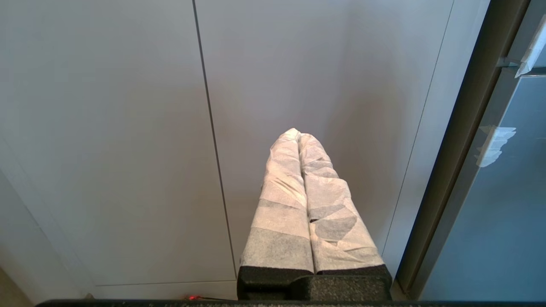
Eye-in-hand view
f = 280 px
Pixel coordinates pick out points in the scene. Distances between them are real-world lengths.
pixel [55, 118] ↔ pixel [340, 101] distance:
56.3 cm
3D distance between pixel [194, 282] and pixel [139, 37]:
68.8 cm
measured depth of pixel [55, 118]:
54.5 cm
